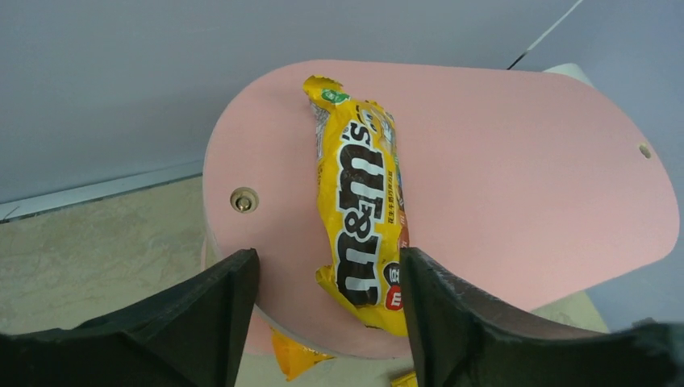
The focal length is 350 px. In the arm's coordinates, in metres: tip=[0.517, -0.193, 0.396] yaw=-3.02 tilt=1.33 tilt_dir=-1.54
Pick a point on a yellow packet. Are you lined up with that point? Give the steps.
Yellow packet: pixel (360, 176)
Going straight down, the gripper lands at: (329, 255)
Offset right in the image ~ 0.008 m
Offset up in the image ~ 0.031 m
Image right, in the arm's axes = (cos(yaw), sin(yaw)) = (cos(-3.02), sin(-3.02)) = (-0.993, -0.121)
Image up, in the arm's axes = (-sin(yaw), cos(yaw)) = (0.121, -0.993)
Move = offset right * image right + offset up * image up = 0.008 * (-0.993, -0.121) + 0.031 * (0.121, -0.993) = (-0.004, -0.032) m
Goal = tip + move = (0.517, -0.193) + (-0.004, -0.032) = (0.513, -0.225) m
Distance to move = sqrt((-0.004)**2 + (-0.032)**2) = 0.032 m
Lined up (within 0.02 m)? 0.032 >= 0.02, so no
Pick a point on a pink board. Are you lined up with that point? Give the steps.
Pink board: pixel (542, 213)
Going straight down, the gripper lands at: (329, 255)
Offset right in the image ~ 0.155 m
Offset up in the image ~ 0.053 m
Image right, in the arm's axes = (cos(yaw), sin(yaw)) = (cos(-3.02), sin(-3.02)) = (-0.993, -0.121)
Image up, in the arm's axes = (-sin(yaw), cos(yaw)) = (0.121, -0.993)
Move = offset right * image right + offset up * image up = 0.155 * (-0.993, -0.121) + 0.053 * (0.121, -0.993) = (-0.148, -0.071) m
Goal = tip + move = (0.517, -0.193) + (-0.148, -0.071) = (0.369, -0.264) m
Distance to move = sqrt((-0.148)**2 + (-0.071)**2) = 0.164 m
Lined up (within 0.02 m)? 0.164 >= 0.02, so no
